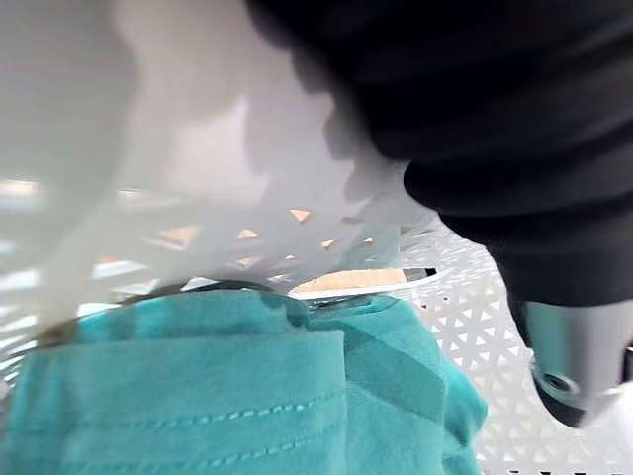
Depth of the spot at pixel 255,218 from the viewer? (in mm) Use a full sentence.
From the viewpoint of this photo, the spot at pixel 255,218 is 79 mm away.
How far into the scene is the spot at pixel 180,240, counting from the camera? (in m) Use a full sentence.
The distance between the lens and the spot at pixel 180,240 is 0.071 m.
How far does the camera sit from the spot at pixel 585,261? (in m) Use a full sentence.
The spot at pixel 585,261 is at a depth of 0.071 m.
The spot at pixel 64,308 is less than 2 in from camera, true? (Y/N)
N.
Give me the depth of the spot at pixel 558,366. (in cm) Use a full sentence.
The depth of the spot at pixel 558,366 is 13.2 cm.
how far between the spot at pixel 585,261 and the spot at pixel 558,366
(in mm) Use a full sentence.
The direct distance between the spot at pixel 585,261 and the spot at pixel 558,366 works out to 88 mm.
